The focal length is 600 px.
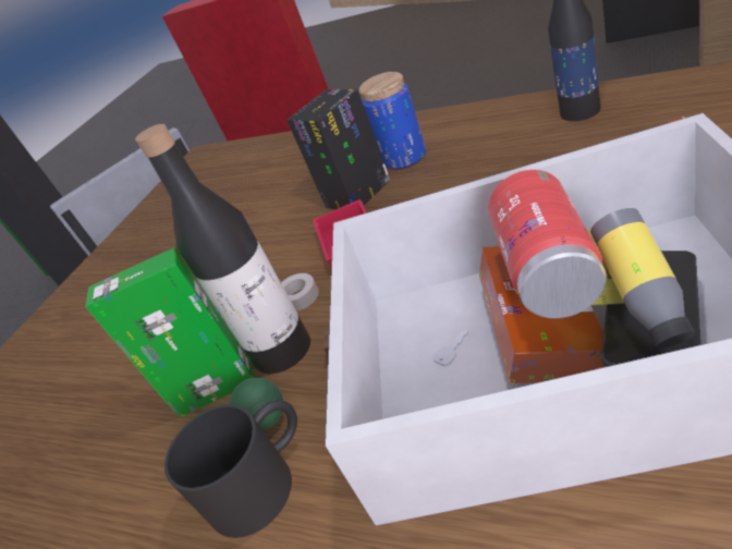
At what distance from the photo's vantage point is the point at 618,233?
495mm

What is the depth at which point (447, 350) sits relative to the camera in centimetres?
63.5

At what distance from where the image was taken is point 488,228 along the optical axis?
676 mm

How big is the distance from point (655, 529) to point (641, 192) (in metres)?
0.358

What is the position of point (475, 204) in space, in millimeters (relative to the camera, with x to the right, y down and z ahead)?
(120, -77, 656)

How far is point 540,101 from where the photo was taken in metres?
0.993

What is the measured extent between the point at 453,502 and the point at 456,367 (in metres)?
0.153

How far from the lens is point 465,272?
2.346 ft

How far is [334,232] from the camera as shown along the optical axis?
66.6 cm

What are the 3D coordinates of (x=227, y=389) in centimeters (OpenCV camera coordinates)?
(-16.1, 13.3, 69.7)

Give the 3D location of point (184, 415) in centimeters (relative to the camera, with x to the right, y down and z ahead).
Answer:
(-21.1, 16.4, 69.9)

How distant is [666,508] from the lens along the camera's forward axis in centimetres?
45.0

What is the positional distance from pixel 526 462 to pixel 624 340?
143 mm

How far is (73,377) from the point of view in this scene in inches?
32.78

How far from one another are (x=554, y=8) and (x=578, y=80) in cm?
10.6

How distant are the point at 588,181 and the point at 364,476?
39.1 cm

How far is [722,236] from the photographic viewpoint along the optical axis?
0.614m

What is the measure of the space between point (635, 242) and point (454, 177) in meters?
0.442
